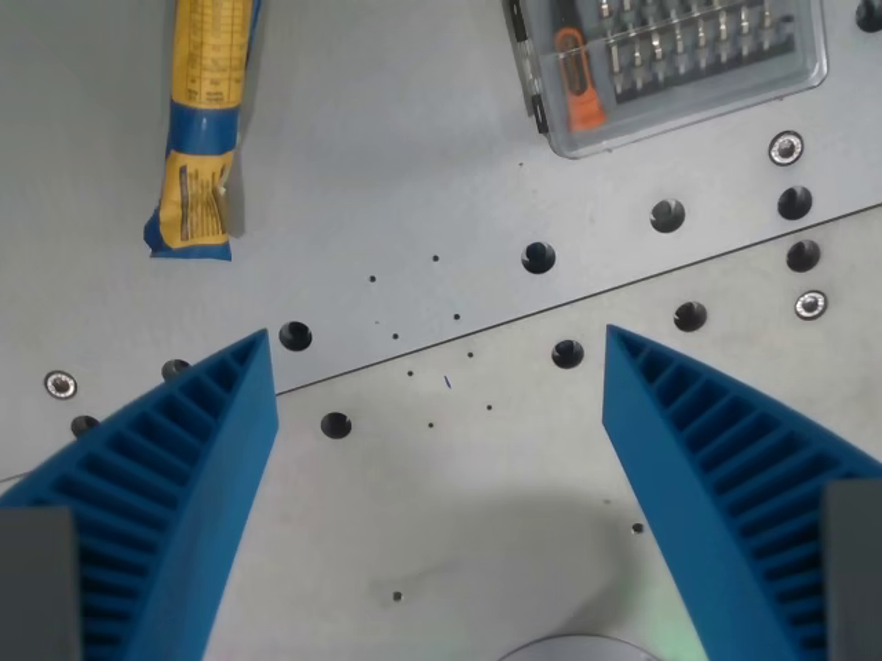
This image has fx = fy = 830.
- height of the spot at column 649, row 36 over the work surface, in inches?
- 0.6 inches.
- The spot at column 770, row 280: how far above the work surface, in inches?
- 0.0 inches.
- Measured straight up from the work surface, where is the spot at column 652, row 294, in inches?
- 0.0 inches.
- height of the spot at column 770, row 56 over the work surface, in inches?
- 0.6 inches.
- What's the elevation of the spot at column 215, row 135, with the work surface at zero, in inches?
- 1.2 inches.
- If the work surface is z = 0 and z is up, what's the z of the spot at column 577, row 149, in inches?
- 0.8 inches.
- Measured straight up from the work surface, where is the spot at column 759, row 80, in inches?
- 0.6 inches.
